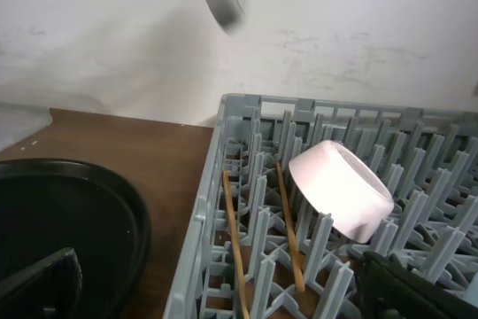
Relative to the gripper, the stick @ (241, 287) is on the right.
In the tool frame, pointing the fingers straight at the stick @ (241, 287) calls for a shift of 2.3 centimeters right and 14.0 centimeters down.
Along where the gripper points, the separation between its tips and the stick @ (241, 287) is 11.4 centimeters.
